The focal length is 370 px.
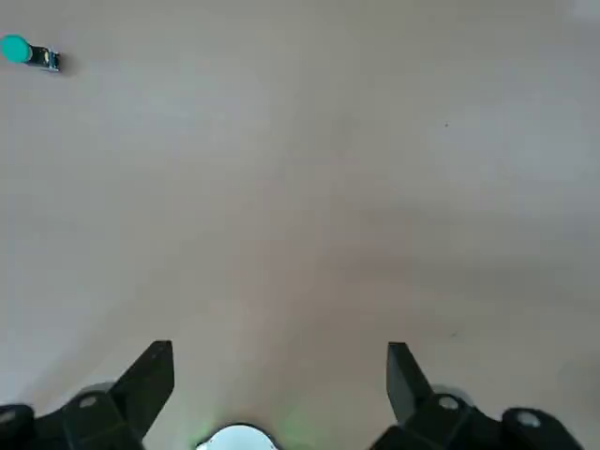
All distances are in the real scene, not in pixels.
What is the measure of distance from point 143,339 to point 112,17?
1.895 feet

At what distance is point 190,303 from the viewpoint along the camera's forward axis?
69.2cm

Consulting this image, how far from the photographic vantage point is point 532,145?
0.627 metres

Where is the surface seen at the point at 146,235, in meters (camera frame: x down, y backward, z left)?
(0.010, -0.666, 0.285)

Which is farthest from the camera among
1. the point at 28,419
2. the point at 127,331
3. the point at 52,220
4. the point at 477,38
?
the point at 127,331

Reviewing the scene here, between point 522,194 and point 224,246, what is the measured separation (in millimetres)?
544

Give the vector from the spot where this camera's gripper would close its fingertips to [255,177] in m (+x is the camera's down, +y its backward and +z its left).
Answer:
(-0.143, -0.487, 0.073)

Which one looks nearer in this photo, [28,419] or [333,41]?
[28,419]

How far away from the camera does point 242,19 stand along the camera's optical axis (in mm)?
591

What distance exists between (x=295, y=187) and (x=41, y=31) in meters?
0.493

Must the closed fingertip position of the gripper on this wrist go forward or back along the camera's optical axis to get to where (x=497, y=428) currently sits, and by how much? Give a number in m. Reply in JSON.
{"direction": "back", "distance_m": 0.063}

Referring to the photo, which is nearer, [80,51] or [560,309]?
[80,51]

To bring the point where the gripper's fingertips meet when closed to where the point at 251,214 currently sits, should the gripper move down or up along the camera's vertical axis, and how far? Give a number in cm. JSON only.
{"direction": "up", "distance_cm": 7.9}

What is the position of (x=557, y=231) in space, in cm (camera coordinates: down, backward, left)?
(0.2, -65.7, -46.6)

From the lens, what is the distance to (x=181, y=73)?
23.98 inches

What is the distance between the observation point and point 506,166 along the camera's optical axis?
634 mm

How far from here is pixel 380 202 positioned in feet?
2.132

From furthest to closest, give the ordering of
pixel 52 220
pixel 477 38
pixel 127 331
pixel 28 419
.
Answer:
1. pixel 127 331
2. pixel 52 220
3. pixel 477 38
4. pixel 28 419

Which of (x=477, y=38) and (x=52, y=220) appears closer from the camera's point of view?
(x=477, y=38)

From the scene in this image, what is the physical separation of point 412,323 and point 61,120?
73.5 centimetres

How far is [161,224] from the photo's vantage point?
0.662 m

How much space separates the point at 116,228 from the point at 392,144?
1.700 feet

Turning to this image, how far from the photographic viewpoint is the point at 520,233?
659mm

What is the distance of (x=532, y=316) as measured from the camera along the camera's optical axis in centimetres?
69.1

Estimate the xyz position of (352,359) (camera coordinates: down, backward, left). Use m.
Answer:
(0.254, -0.713, -0.101)

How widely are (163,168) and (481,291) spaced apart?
62.6 cm

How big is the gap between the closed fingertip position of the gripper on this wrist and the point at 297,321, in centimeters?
55.6
